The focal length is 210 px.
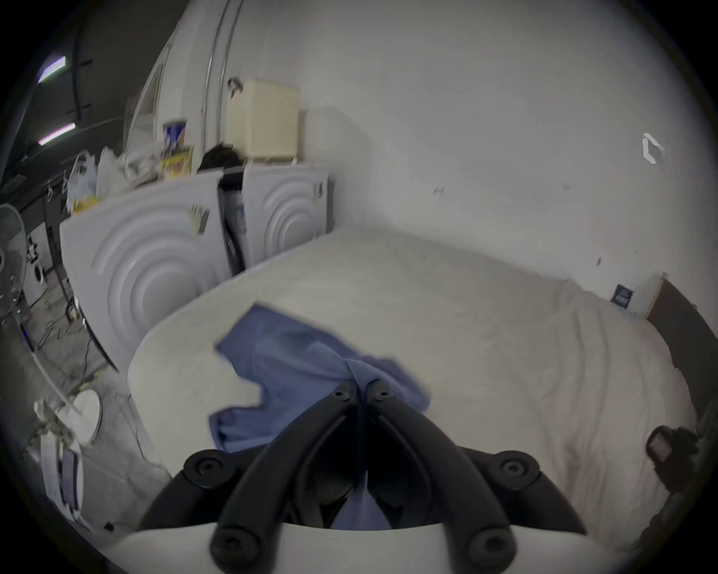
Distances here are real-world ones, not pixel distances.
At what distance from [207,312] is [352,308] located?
1.232 ft

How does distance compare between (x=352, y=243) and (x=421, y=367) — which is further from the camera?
(x=352, y=243)

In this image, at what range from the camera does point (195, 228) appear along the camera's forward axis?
0.541m

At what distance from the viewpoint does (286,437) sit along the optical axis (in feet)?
0.192

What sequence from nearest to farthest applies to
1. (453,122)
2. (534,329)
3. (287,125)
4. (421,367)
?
1. (421,367)
2. (534,329)
3. (453,122)
4. (287,125)

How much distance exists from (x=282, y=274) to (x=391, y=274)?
1.109 feet

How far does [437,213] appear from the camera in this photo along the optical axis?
3.349ft

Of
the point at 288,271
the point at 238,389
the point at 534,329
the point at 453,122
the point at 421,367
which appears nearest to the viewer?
the point at 238,389

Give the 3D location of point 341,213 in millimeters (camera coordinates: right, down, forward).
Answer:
(-115, -472, 1299)

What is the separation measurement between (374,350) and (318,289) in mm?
249

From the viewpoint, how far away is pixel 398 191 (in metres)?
1.070

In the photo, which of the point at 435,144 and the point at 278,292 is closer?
the point at 278,292

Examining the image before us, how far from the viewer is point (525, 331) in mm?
442

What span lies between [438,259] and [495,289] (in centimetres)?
25.6

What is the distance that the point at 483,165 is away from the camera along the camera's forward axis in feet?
2.621

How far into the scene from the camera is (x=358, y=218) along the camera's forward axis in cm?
125.8

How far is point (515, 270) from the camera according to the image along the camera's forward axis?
79.9cm

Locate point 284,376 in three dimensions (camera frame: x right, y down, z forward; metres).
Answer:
(-0.120, 0.142, 0.309)

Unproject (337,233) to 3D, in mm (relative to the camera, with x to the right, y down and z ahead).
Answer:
(-102, -259, 989)

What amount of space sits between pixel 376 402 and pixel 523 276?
0.978 metres

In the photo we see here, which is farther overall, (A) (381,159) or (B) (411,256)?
(A) (381,159)

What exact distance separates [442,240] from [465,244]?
0.129 meters

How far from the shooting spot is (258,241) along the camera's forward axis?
0.809 meters
